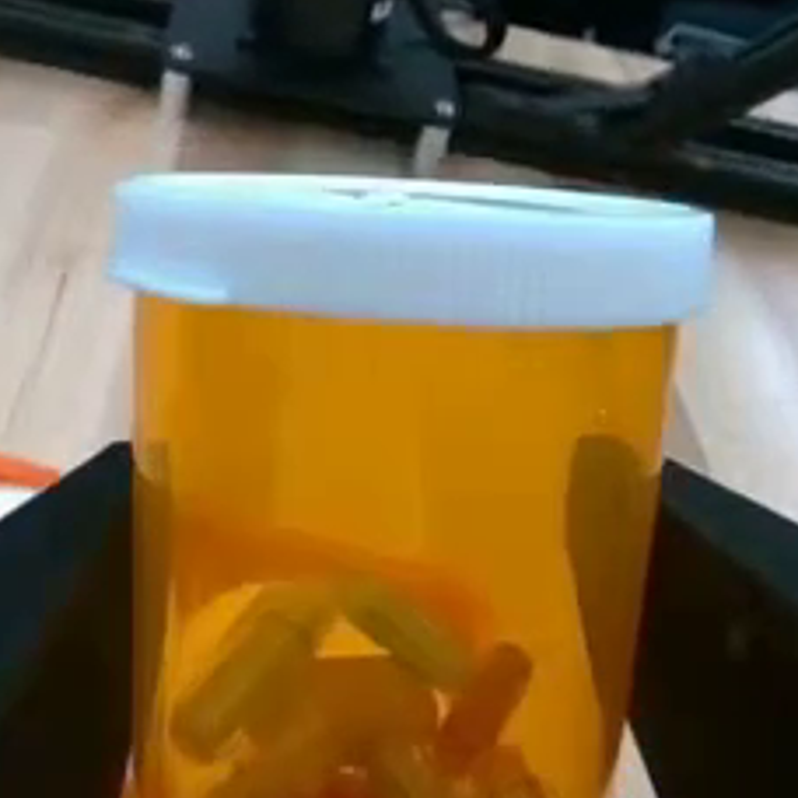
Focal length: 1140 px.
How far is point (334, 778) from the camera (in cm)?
7.8
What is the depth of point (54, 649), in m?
0.072
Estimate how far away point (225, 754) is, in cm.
8.0
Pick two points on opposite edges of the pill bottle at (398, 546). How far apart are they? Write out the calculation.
Physical size ≈ 3.9 cm
Endpoints: (135, 543), (649, 549)
Size in pixels = √((649 − 135)² + (549 − 543)²) = 514 px
